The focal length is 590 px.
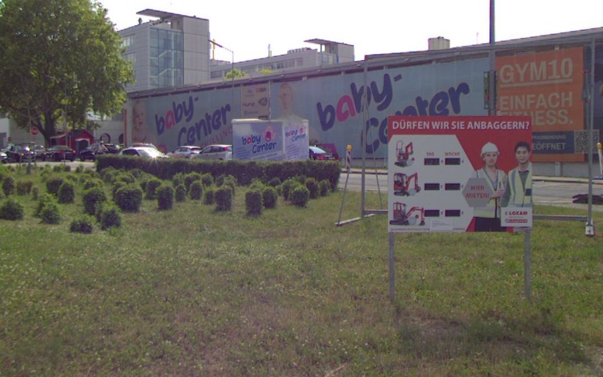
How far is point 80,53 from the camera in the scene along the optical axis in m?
63.6

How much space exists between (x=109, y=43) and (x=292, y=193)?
66.6m

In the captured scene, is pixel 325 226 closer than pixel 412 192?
No

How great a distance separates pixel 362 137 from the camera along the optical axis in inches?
1689

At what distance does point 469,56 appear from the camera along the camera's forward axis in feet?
127

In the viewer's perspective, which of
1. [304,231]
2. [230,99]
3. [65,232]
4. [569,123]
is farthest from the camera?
[230,99]

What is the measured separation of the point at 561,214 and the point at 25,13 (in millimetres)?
63025

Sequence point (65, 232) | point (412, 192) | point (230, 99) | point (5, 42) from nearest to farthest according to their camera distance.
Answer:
point (412, 192), point (65, 232), point (230, 99), point (5, 42)

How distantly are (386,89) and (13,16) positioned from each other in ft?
139

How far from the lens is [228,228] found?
405 inches

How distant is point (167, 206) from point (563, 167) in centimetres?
2775

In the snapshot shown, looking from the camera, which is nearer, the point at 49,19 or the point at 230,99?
the point at 230,99

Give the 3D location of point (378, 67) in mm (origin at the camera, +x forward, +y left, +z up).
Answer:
(41894, -5357, 8256)

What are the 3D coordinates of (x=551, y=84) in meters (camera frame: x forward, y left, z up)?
(33.98, -13.69, 5.61)

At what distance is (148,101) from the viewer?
61533 mm

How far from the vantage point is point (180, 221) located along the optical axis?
1070 cm

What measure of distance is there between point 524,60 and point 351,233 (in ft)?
96.1

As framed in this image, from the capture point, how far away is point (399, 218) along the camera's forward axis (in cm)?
537

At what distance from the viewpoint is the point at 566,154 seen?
33.8 m

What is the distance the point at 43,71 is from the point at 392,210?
238 feet

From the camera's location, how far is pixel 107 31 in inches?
2705

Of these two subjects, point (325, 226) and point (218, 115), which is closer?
point (325, 226)

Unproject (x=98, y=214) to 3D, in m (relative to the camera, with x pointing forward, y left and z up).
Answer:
(9.60, 3.38, -0.41)
